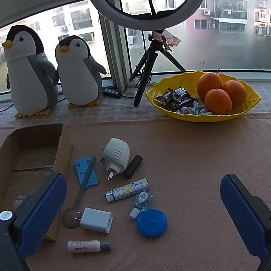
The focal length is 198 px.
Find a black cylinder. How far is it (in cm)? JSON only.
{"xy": [133, 166], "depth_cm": 38.3}
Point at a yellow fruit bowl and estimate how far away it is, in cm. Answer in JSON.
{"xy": [247, 107], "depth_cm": 46.5}
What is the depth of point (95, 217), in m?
0.292
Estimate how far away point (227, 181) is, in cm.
10.0
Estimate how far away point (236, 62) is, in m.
0.619
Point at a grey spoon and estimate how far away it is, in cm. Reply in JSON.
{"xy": [79, 196], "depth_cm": 34.5}
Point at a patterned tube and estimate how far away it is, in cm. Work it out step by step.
Location: (127, 189)
Edges: (105, 198), (148, 183)
Size in the image = √((148 - 105)² + (198 - 183)²) = 46 px
Physical size ≈ 8.3 cm
Distance from the camera = focal length · physical size / size in the image = 198 · 8.3 / 46 = 35.7 cm
